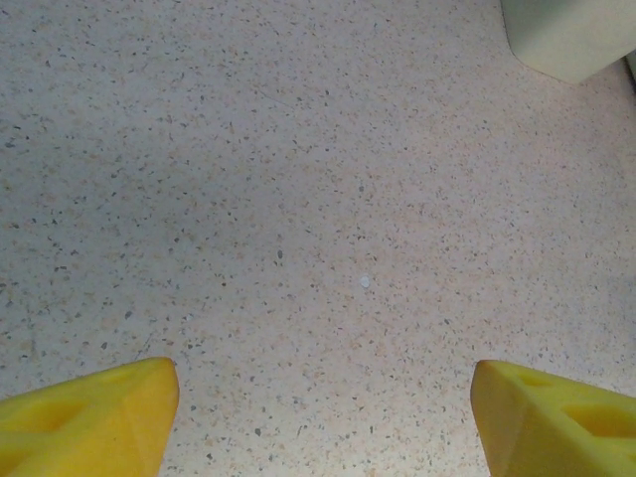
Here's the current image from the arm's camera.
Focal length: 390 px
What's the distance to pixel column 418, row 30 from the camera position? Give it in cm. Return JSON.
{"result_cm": 37.5}

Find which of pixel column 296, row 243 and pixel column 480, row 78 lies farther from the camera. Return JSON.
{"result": "pixel column 480, row 78"}

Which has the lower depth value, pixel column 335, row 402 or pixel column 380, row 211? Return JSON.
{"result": "pixel column 335, row 402"}

